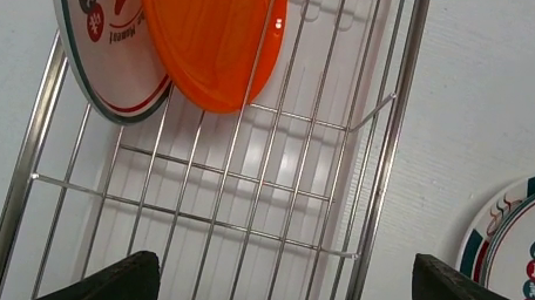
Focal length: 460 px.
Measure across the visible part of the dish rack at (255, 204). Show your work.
True size ~ 18.3 cm
Edge pixels: (23, 146), (375, 232)
Size in the image = sqrt((375 - 23)**2 + (232 - 146)**2) = 362 px
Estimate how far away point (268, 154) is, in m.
0.361
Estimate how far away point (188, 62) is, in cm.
26.7
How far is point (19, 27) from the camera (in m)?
0.361
